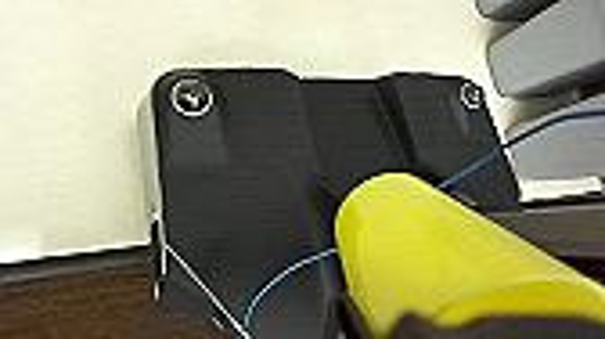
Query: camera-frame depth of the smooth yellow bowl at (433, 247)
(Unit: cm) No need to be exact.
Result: 17
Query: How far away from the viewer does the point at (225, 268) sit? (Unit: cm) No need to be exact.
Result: 40
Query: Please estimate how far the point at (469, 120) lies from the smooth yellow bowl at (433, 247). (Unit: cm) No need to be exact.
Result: 57
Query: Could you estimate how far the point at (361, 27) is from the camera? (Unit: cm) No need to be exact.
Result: 92
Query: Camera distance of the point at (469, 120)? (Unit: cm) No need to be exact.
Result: 65
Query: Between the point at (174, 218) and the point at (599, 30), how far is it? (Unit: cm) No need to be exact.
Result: 103
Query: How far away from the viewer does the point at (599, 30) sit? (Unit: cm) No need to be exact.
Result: 78
